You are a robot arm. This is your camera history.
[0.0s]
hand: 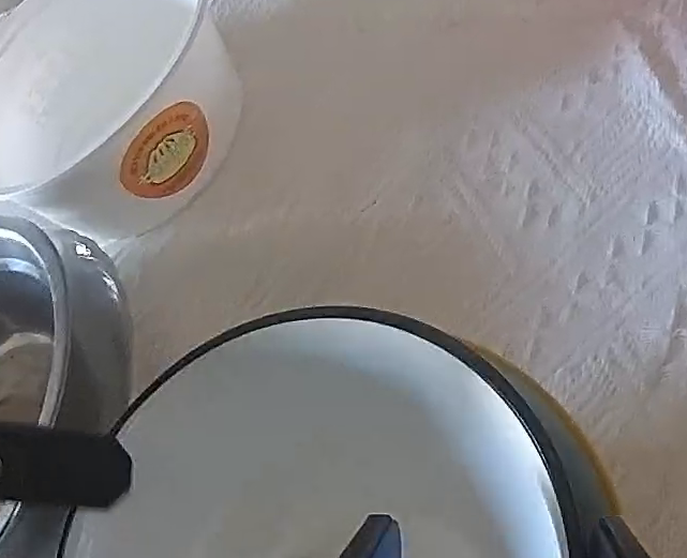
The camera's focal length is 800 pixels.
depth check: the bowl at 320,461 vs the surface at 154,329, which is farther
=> surface at 154,329
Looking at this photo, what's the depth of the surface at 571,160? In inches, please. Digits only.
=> 11.7
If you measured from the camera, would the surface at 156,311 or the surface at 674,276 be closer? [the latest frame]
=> surface at 674,276
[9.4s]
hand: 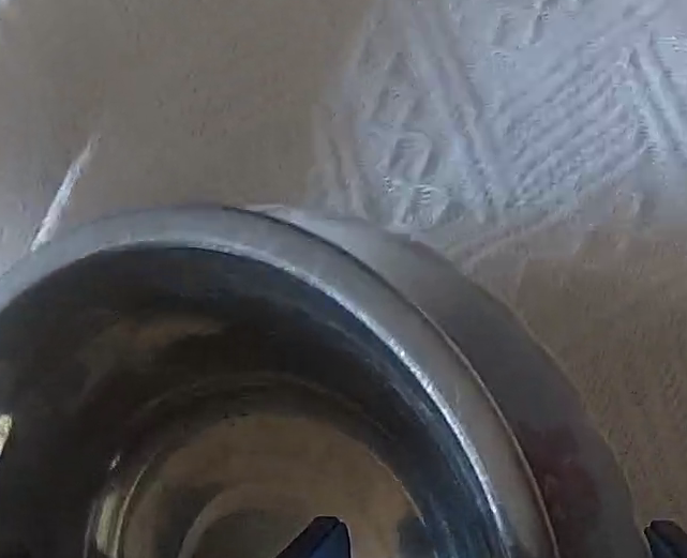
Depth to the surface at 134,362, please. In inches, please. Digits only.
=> 6.0
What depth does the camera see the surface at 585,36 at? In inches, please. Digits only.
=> 7.8
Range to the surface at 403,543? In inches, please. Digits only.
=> 6.0
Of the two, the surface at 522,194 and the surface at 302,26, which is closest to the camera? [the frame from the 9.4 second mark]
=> surface at 522,194
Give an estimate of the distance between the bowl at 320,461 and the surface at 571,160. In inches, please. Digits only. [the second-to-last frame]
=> 7.1
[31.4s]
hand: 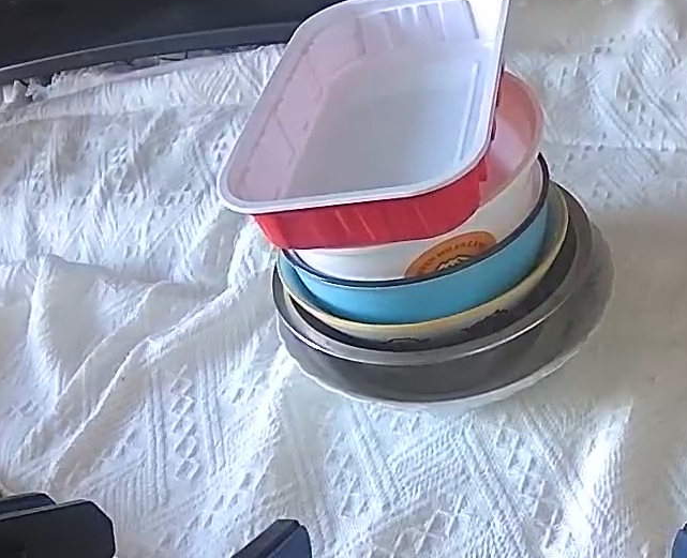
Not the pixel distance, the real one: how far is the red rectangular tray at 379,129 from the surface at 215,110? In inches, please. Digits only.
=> 11.6
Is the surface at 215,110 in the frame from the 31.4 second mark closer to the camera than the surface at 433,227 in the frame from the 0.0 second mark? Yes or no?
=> No
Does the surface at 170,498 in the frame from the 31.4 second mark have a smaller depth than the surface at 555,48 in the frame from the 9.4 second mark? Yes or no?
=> No
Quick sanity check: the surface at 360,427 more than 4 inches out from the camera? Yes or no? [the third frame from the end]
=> Yes
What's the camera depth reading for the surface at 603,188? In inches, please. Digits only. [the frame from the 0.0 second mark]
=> 11.2
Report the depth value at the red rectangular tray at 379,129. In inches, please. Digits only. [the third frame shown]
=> 15.4
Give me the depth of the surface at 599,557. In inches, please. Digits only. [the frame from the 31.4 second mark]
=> 12.5
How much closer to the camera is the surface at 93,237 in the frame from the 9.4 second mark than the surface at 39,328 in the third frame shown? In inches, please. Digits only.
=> 16.1
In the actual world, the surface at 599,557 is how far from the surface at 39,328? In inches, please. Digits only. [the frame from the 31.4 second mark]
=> 15.9
